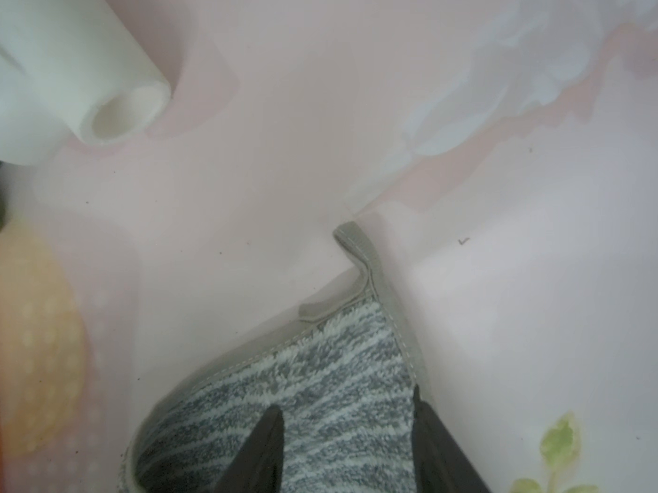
> Would the gripper have to move left or right to meet the white fitting at column 37, row 67?
Left
> L/R offset to the printed leaf sprig from the tips? Use cm.
10.0 centimetres right
> Quick one: in the hand's frame, is the white fitting at column 37, row 67 up or down from the tool line, and how far? Use cm.
9.0 centimetres up
